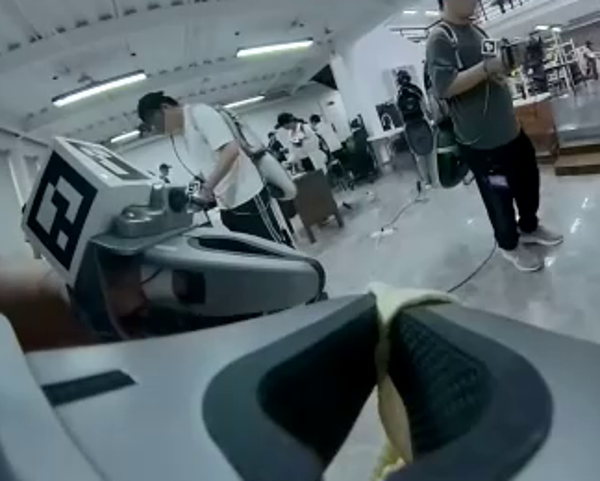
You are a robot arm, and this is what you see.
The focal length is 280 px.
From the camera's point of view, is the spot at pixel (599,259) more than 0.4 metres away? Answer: Yes.
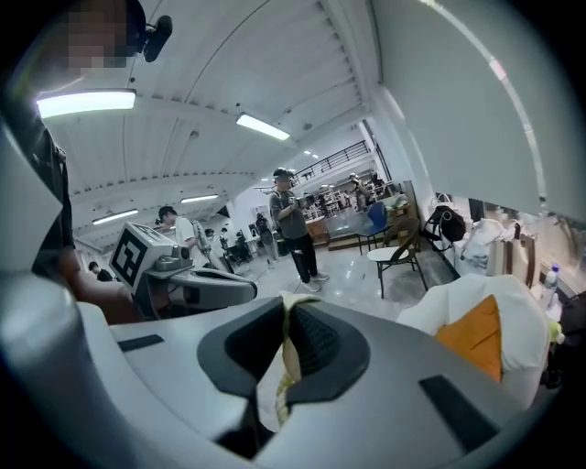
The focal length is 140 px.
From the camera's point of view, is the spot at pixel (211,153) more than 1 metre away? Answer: Yes.
